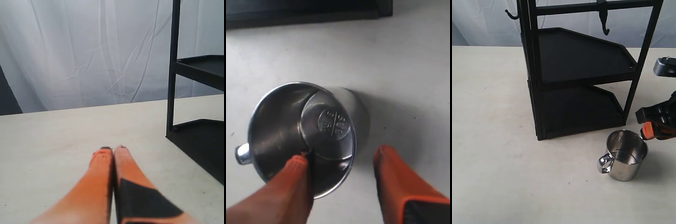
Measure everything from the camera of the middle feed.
range to the steel mug located at (302, 136)	22.5cm
required lateral move for the steel mug located at (302, 136)	left
